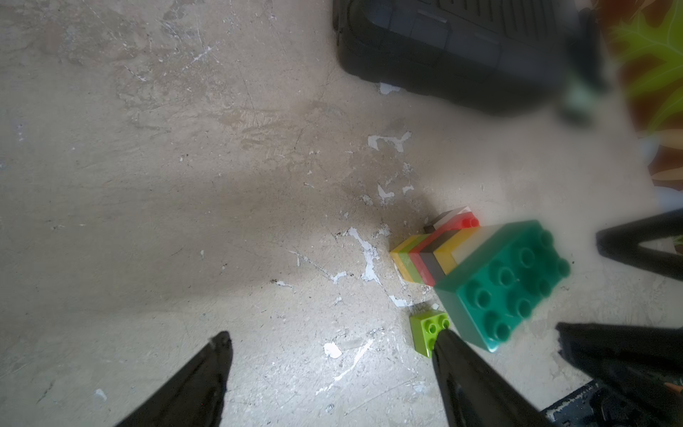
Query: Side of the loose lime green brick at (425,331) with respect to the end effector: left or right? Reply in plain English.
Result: Hmm, right.
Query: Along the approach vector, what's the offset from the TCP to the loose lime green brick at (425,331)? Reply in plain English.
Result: That'd be 0.090 metres.
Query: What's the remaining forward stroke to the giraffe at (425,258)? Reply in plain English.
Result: Around 0.084 metres forward.
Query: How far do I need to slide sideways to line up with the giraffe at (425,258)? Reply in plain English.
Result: Looks like 0.066 metres right.
